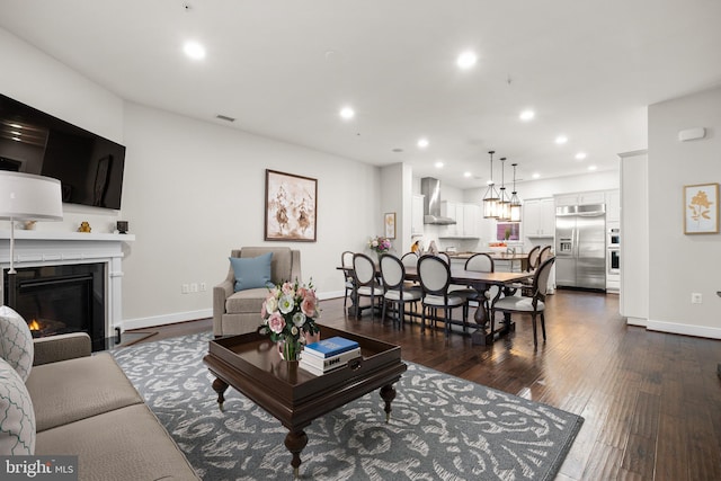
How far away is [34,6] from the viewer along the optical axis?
2434 millimetres

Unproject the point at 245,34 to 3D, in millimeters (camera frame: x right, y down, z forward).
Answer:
(-973, -1738, 2748)

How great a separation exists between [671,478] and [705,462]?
296mm

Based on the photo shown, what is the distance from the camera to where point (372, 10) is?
2.46 meters

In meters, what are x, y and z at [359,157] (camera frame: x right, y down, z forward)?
(-0.01, -1.69, 6.60)

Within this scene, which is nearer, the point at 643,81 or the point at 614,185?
the point at 643,81

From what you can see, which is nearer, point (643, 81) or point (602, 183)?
point (643, 81)

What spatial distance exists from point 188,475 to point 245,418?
3.81 ft

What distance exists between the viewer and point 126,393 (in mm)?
1418

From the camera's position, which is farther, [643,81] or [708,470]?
[643,81]

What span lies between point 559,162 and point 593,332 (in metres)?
4.16

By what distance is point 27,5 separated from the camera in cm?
242

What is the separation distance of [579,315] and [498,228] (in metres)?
4.81

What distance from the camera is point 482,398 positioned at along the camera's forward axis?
226 centimetres

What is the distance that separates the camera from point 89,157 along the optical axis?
3.41m

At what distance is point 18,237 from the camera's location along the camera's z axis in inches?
105

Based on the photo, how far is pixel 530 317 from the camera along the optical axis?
16.0 feet

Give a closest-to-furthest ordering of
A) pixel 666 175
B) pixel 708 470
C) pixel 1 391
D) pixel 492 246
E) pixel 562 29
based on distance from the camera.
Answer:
pixel 1 391 → pixel 708 470 → pixel 562 29 → pixel 666 175 → pixel 492 246

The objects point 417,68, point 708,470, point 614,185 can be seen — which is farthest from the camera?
point 614,185

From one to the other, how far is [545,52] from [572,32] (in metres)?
0.28

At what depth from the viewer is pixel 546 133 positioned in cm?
505

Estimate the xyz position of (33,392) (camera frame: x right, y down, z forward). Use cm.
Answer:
(-137, 64, 136)

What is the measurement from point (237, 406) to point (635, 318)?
197 inches
